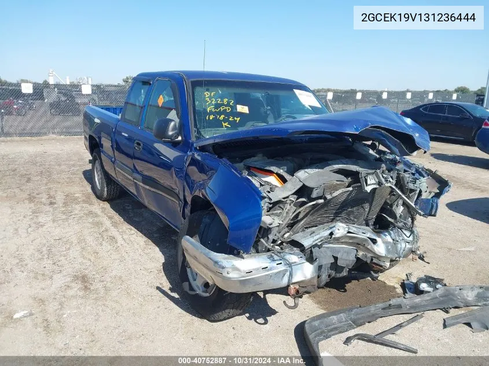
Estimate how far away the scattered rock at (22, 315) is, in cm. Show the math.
Edges: (12, 318), (31, 312)
Real size ≈ 15.5 cm
Size in pixels = √((31 − 12)² + (318 − 312)²) = 20 px
Focal length ≈ 400 px
Distance from the camera = focal length × real size / size in pixels = 400 × 15.5 / 20 = 310.0 cm
